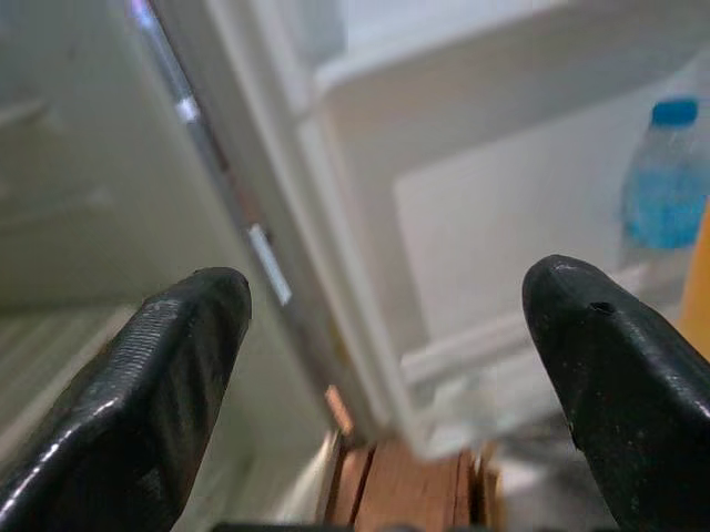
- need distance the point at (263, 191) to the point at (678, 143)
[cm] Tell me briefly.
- Around 31.4 cm, point to point.
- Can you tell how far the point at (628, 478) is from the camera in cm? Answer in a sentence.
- The camera is 6.9 cm from the point at (628, 478).
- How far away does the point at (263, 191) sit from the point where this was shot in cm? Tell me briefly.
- 33.9 cm, roughly.
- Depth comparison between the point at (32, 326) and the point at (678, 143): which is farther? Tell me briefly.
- Looks like the point at (32, 326).
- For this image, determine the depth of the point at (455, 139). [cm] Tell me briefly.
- Somewhere near 33.0 cm.
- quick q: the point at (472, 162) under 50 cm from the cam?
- yes
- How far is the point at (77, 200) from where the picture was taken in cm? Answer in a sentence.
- I'd estimate 37.2 cm.
